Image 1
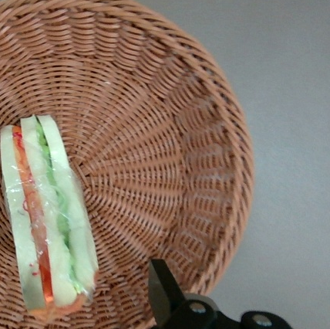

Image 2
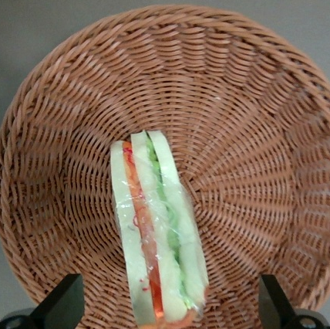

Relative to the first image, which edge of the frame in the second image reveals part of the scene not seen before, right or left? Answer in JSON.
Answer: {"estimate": "left"}
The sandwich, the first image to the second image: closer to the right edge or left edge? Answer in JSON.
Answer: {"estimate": "right edge"}
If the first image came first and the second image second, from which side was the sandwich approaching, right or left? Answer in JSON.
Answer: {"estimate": "left"}
